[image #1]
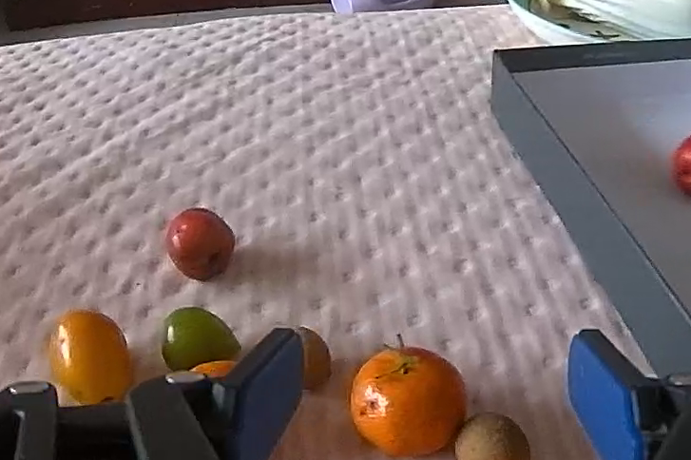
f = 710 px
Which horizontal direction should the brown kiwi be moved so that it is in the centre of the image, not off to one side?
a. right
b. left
b
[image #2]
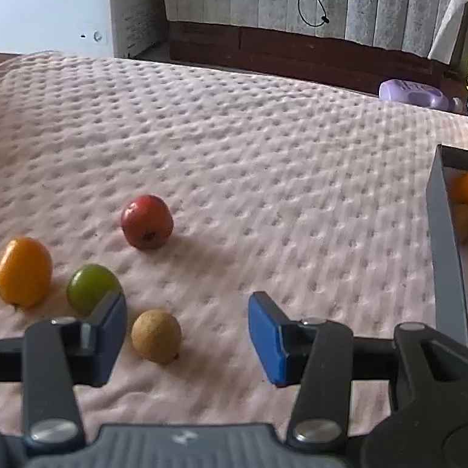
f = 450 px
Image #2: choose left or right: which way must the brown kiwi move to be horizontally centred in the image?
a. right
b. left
a
